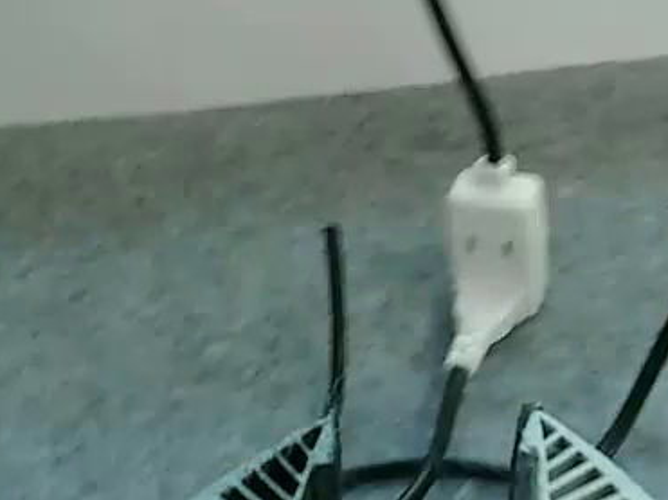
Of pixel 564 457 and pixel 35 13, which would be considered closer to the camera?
pixel 564 457

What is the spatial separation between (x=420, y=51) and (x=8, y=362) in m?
0.25

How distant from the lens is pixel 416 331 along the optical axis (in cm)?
29.0

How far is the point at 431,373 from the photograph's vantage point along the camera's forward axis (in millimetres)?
272

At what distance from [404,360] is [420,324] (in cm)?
2.0

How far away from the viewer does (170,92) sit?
448 mm

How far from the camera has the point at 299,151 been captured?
16.17 inches

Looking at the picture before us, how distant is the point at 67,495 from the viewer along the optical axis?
251 mm

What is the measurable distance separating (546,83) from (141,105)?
0.22 metres

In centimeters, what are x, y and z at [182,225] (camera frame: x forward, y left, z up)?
(36.9, 6.7, 1.1)

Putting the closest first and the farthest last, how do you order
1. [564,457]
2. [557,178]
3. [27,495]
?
[564,457]
[27,495]
[557,178]

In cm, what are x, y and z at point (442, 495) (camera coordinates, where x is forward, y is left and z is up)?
(23.0, -3.1, -7.1)

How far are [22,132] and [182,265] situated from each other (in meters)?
0.18

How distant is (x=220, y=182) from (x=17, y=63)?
136 millimetres

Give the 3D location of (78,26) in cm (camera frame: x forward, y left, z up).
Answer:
(43.1, 12.8, 11.2)

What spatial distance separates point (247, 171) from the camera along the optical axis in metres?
0.40

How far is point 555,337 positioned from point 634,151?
133 mm

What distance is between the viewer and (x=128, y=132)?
0.45 meters

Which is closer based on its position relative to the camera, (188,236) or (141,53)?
(188,236)

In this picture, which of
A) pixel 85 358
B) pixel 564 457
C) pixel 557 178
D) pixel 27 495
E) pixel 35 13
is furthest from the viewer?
pixel 35 13

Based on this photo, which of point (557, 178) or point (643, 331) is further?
point (557, 178)

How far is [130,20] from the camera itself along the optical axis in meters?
0.43

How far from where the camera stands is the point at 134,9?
424 millimetres
